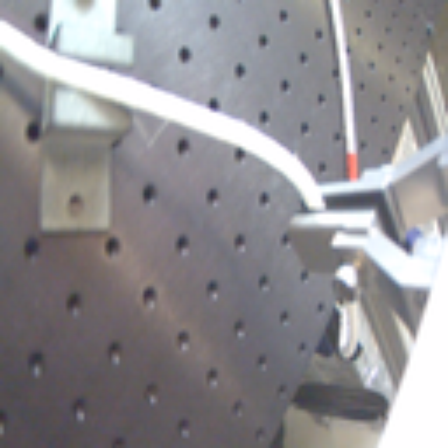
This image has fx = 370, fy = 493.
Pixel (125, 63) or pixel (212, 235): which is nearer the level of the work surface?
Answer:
Pixel (212, 235).
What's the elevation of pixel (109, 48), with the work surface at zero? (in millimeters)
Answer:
About 29mm.
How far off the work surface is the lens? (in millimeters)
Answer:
About 151mm.
